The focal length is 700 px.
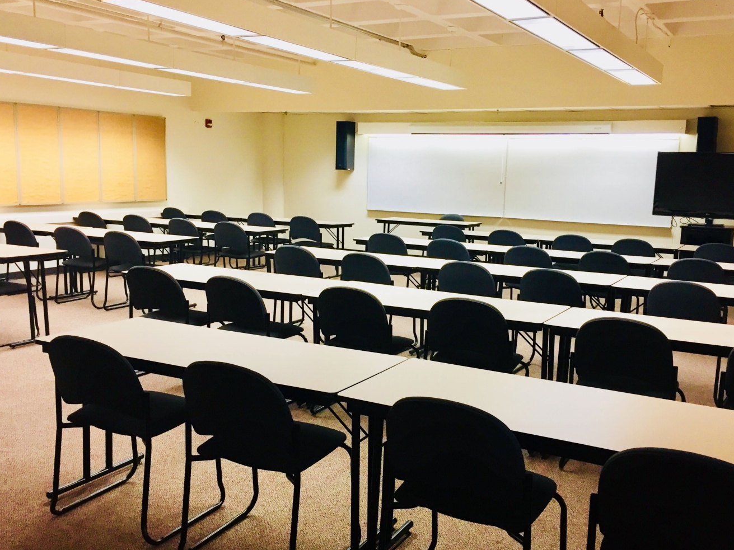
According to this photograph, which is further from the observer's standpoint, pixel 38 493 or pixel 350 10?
pixel 350 10

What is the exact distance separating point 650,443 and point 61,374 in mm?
2267

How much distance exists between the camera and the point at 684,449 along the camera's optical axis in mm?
2070

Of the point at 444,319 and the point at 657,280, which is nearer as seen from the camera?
the point at 444,319

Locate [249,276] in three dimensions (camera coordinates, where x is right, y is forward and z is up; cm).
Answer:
(-89, 533, -1)

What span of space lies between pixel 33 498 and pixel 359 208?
32.6 ft

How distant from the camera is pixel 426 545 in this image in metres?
2.89

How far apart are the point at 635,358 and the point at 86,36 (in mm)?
6520

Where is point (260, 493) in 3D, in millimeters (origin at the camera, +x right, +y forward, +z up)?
(-511, 3349, -1053)

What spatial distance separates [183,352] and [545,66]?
7740mm

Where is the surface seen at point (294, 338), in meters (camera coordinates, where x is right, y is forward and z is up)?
(-0.66, 6.36, -0.58)

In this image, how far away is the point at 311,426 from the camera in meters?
2.90

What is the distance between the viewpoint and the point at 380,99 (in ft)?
35.0

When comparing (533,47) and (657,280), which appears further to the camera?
(533,47)

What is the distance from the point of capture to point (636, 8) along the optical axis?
7022mm

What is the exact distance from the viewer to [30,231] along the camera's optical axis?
776 centimetres

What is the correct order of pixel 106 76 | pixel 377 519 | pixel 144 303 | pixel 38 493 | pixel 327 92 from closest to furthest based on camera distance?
pixel 377 519, pixel 38 493, pixel 144 303, pixel 106 76, pixel 327 92

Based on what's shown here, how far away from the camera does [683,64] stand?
28.3 feet

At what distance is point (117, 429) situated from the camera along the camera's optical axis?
290cm

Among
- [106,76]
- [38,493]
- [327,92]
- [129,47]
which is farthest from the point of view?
[327,92]

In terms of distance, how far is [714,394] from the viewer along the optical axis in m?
4.67

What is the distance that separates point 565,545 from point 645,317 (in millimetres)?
2122

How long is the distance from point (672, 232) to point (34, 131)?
916cm
